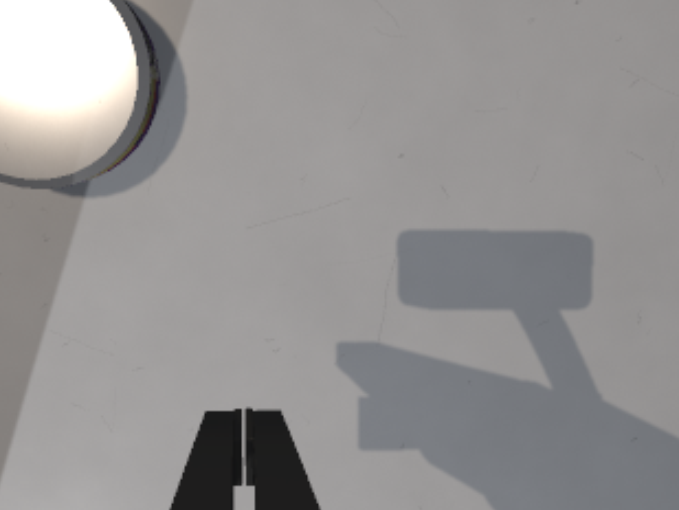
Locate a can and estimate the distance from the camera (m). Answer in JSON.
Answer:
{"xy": [36, 71], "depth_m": 0.185}

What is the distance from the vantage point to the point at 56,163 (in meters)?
0.193

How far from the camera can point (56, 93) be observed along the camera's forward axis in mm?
188

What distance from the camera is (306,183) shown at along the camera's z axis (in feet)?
0.814

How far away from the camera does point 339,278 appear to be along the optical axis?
0.261m
